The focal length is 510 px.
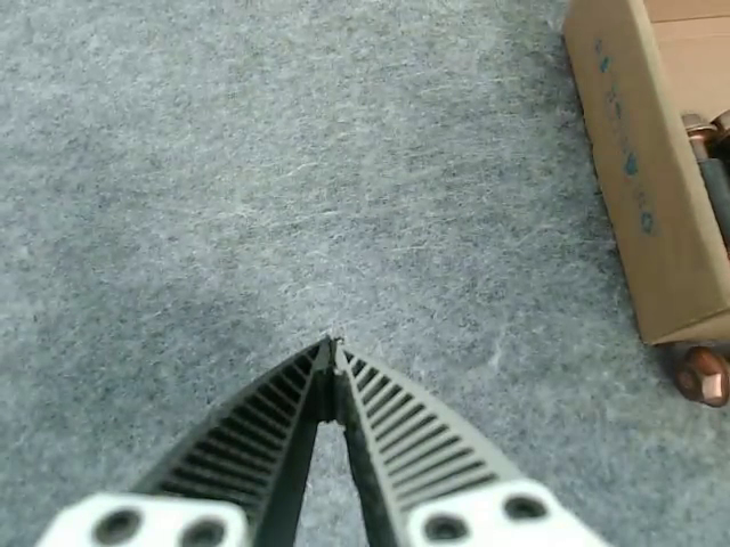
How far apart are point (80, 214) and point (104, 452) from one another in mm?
99

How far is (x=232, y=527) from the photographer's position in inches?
2.83

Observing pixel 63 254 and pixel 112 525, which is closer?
pixel 112 525

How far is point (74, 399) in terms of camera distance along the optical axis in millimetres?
191

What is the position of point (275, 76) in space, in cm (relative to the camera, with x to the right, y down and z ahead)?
(-4.1, -9.1, 24.0)

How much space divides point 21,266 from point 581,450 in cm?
22.6

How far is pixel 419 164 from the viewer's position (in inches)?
8.64

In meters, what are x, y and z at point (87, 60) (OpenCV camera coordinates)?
(-0.134, -0.102, 0.249)

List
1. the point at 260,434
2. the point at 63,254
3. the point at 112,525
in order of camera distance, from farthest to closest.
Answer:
the point at 63,254 > the point at 260,434 > the point at 112,525

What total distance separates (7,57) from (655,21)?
311 millimetres

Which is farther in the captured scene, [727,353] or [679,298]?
[727,353]

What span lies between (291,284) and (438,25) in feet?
0.47

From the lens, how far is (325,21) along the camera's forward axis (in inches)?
9.86

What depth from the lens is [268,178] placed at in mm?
221

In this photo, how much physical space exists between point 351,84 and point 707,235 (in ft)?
0.51

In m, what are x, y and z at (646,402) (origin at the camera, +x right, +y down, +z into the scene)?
(0.098, 0.045, 0.181)

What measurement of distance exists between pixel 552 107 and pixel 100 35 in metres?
0.22

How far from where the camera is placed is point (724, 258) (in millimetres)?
147

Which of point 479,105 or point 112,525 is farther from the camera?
point 479,105

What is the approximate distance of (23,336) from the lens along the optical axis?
0.20 m

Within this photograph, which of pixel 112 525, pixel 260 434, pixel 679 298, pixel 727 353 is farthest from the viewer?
pixel 727 353

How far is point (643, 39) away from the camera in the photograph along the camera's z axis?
174 millimetres

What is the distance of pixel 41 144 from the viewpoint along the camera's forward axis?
233 mm
